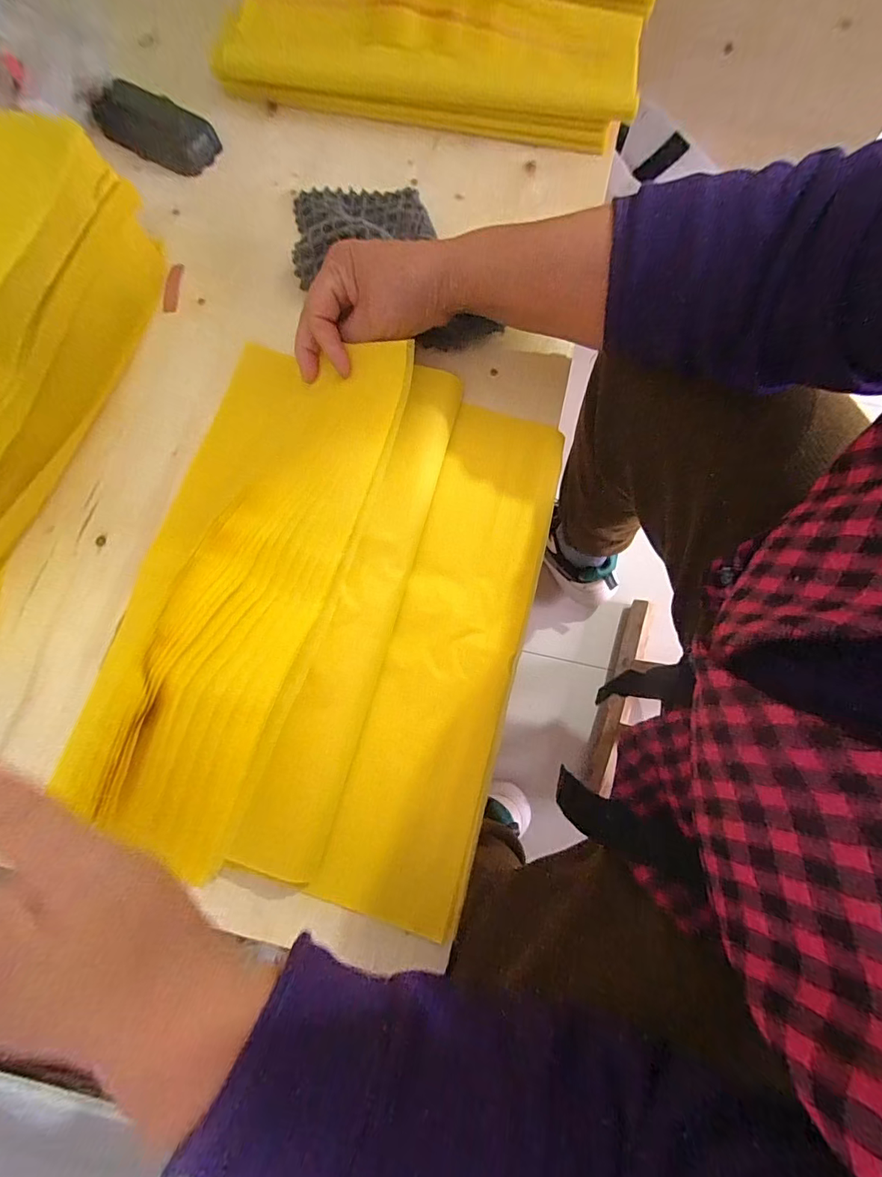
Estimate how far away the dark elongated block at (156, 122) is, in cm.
40.2
